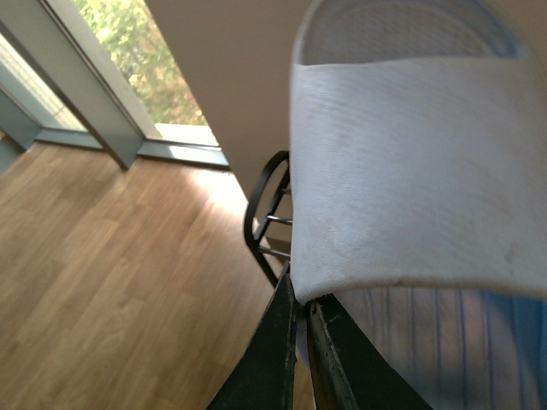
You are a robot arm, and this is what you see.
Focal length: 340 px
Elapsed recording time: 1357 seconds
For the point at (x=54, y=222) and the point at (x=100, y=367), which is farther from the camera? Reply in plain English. The point at (x=54, y=222) is the more distant one.
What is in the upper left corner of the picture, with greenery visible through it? A window
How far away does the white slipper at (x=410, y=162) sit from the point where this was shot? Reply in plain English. It's about 0.08 m away.
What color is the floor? Brown
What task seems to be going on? The gripper seems to be picking up or moving a white slipper-like item.
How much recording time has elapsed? 1357 seconds
